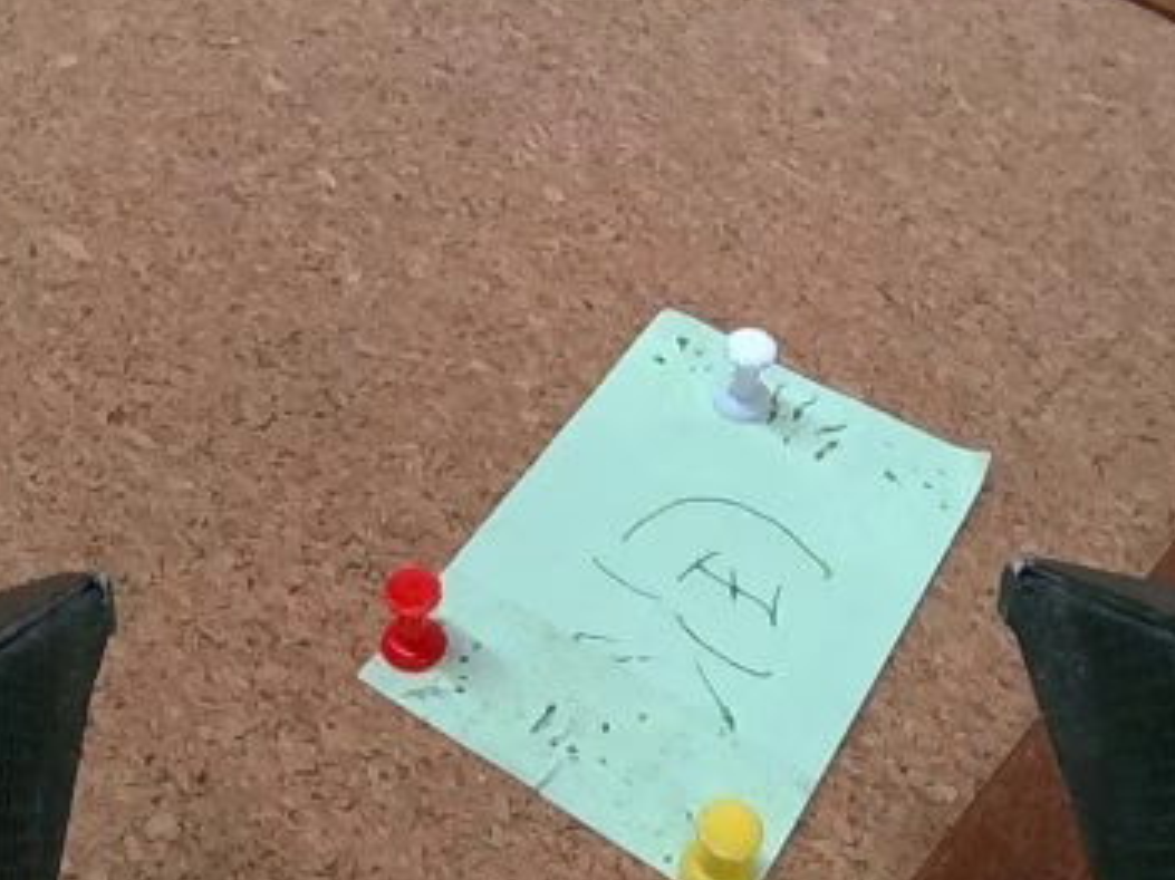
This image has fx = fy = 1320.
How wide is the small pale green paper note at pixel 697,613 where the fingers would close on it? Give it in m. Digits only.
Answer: 0.050
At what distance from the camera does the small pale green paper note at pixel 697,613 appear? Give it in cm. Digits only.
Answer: 16.2
